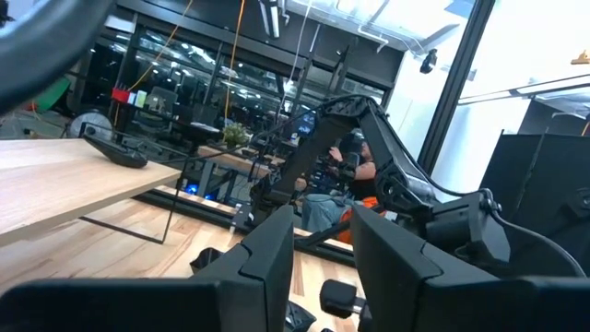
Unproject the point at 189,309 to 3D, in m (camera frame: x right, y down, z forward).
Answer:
(-0.013, 0.017, 0.036)

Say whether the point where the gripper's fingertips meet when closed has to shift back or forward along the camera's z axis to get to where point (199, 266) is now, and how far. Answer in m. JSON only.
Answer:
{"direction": "forward", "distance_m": 0.384}

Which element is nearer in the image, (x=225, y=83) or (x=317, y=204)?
(x=317, y=204)

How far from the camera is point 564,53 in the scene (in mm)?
2682

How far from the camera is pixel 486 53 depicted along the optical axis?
134.39 inches

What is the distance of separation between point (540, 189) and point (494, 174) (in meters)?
0.554

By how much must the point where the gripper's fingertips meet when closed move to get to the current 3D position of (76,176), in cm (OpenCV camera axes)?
(-28.1, -1.0, 25.4)

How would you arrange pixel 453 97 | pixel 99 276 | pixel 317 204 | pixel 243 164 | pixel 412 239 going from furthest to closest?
pixel 317 204, pixel 243 164, pixel 453 97, pixel 99 276, pixel 412 239

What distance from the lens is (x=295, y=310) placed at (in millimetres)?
458

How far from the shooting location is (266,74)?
13.772 ft

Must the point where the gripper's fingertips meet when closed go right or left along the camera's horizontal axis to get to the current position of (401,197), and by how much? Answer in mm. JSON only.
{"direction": "right", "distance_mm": 113}

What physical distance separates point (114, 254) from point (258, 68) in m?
4.021

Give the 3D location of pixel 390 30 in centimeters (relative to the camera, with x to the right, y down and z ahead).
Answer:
(126.0, -186.1, 400.3)

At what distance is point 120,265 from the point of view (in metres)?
0.472

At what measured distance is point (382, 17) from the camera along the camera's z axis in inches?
149.44

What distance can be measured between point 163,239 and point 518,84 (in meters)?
3.731

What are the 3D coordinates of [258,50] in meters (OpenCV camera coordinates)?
(-0.538, -1.668, 4.189)

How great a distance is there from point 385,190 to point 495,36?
383.7 centimetres

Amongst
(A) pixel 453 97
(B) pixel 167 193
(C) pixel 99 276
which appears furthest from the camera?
(B) pixel 167 193

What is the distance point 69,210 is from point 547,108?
4309mm

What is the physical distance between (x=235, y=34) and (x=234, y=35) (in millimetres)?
18

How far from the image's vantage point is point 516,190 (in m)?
2.164

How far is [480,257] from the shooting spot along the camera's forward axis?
29.0 cm

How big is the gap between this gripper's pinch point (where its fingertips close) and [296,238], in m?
0.694

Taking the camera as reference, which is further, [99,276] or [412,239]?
[99,276]

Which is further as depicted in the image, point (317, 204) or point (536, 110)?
point (536, 110)

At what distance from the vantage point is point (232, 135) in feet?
8.284
